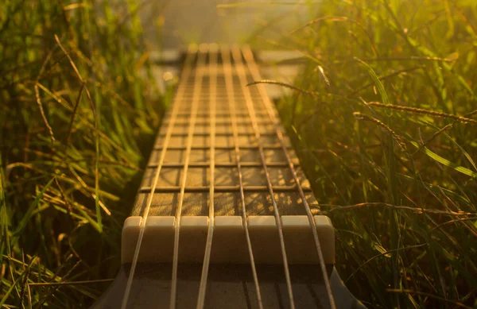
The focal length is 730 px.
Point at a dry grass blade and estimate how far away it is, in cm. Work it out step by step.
Location: (68, 283)
Edges: (28, 284), (114, 280)
Span in the image = sqrt((114 - 28)^2 + (284 - 280)^2) = 86 px
Real span ≈ 1.9 cm
Depth = focal length * real span / span in the image = 730 * 1.9 / 86 = 16.1 cm
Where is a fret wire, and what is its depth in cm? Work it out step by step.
Location: (222, 188)
Edges: (139, 190), (311, 190)
Span in the image = 311 - 139 = 172 px
Real span ≈ 4.6 cm
Depth = focal length * real span / span in the image = 730 * 4.6 / 172 = 19.5 cm
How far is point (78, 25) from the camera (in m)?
0.261
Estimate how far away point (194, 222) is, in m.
0.175
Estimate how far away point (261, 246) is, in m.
0.172
